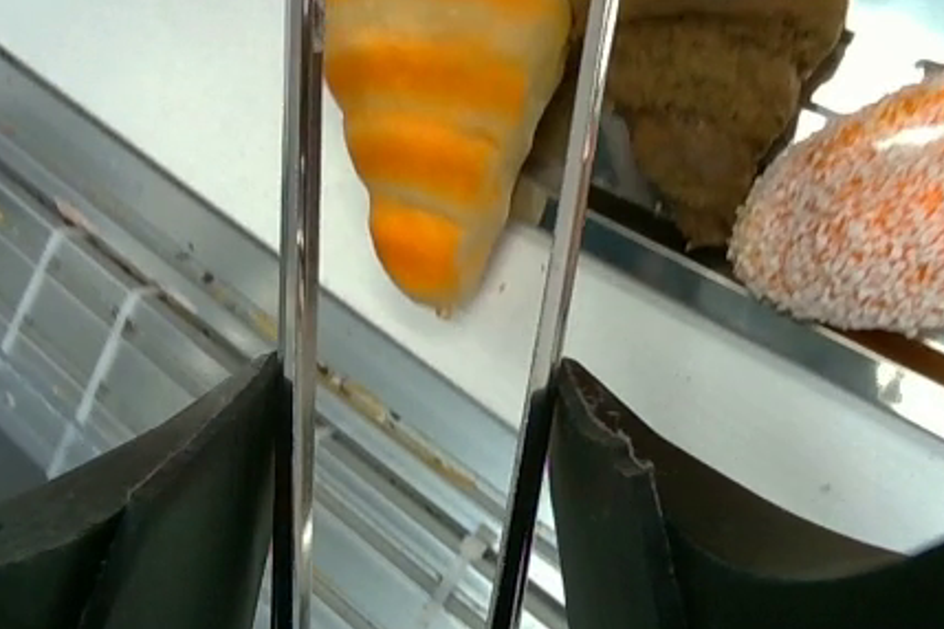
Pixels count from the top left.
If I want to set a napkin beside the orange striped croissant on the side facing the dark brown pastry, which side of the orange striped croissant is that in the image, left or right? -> Right
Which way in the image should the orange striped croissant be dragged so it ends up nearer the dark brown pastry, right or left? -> Right
